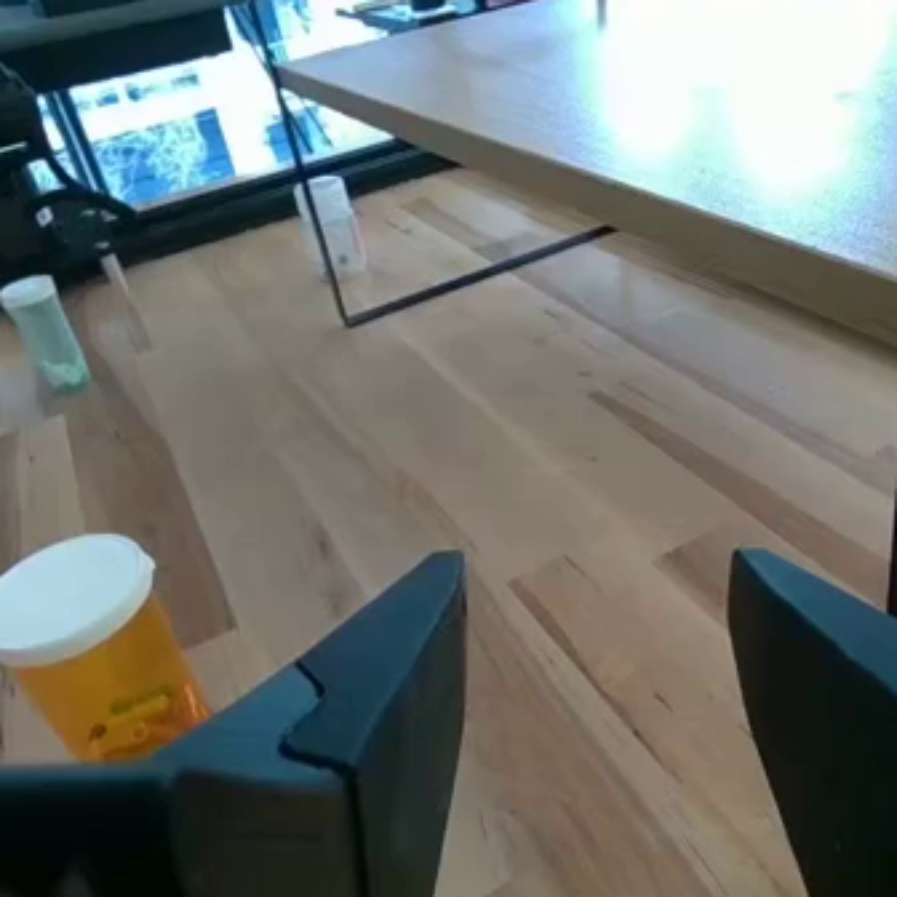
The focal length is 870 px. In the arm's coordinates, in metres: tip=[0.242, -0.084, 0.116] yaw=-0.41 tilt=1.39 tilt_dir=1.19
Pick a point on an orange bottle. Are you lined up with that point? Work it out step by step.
Orange bottle: pixel (86, 642)
Going straight down, the gripper lands: below the image
Offset right in the image ≈ -0.136 m
Offset up in the image ≈ 0.078 m
Image right, in the arm's axes = (cos(yaw), sin(yaw)) = (cos(-0.41), sin(-0.41)) = (0.917, -0.399)
Image up, in the arm's axes = (-sin(yaw), cos(yaw)) = (0.399, 0.917)
Move = offset right × image right + offset up × image up = -0.136 × (0.917, -0.399) + 0.078 × (0.399, 0.917) = (-0.094, 0.126) m
New position = tip + move = (0.242, -0.084) + (-0.094, 0.126) = (0.148, 0.042) m
Length of the move = √((-0.094)² + 0.126²) = 0.157 m
Lined up (within 0.02 m)? 0.157 ≥ 0.02, so no
